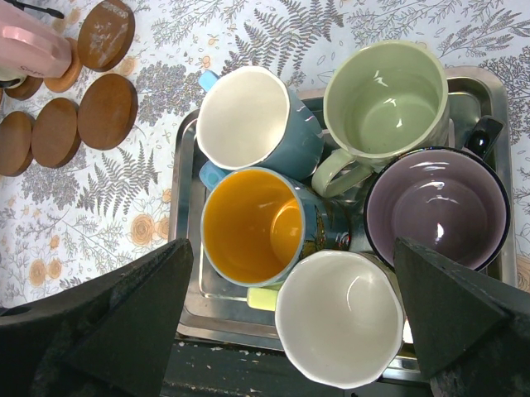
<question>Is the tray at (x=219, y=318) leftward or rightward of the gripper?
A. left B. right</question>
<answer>A.</answer>
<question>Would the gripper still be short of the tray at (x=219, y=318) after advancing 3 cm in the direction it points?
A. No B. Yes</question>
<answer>B.</answer>
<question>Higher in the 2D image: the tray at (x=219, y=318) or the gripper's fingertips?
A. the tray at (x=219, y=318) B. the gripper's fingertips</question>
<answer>B.</answer>
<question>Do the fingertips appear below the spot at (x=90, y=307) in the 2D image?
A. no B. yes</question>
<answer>A.</answer>
